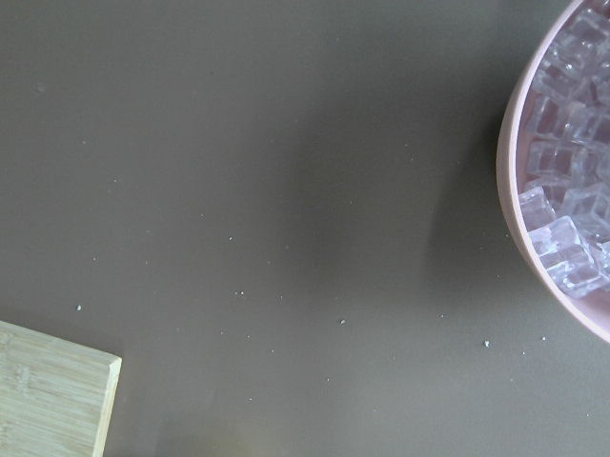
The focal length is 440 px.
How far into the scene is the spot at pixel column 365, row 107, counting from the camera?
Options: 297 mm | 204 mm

297 mm

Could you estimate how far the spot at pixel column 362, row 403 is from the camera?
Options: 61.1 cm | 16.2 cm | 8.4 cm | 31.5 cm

31.5 cm

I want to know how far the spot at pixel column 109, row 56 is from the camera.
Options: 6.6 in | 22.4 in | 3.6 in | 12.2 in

12.2 in

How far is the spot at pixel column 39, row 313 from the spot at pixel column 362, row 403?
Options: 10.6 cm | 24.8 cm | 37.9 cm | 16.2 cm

24.8 cm

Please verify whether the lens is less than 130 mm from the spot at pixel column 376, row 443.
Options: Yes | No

No

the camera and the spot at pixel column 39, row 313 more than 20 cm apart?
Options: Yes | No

Yes

